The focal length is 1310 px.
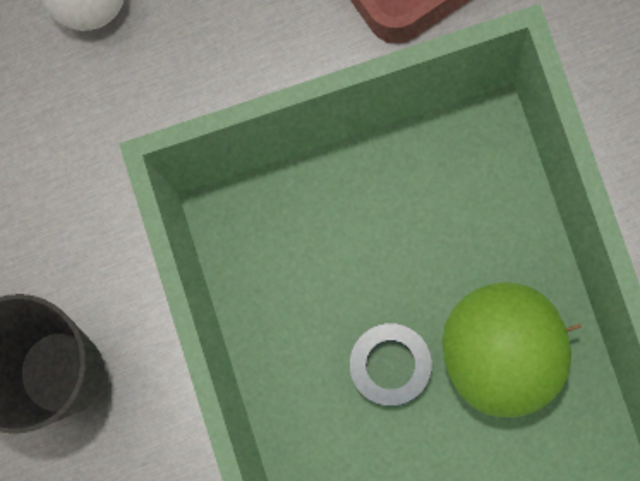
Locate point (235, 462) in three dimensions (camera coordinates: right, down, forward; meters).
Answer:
(-0.048, 0.127, 0.739)

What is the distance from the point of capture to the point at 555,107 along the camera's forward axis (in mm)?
762

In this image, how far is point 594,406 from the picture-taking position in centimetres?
84.4

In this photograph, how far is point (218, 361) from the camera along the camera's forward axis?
31.72 inches

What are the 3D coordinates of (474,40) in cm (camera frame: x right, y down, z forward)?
(9.0, -11.6, 76.8)

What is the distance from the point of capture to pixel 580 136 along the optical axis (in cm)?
75.4

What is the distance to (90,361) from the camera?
798 millimetres

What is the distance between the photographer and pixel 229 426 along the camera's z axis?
0.755 metres

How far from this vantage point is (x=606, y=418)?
33.15 inches

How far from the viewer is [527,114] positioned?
86.6cm

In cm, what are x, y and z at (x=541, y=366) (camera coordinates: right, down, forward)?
(13.2, 7.5, 77.4)

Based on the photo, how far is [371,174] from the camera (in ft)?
2.884
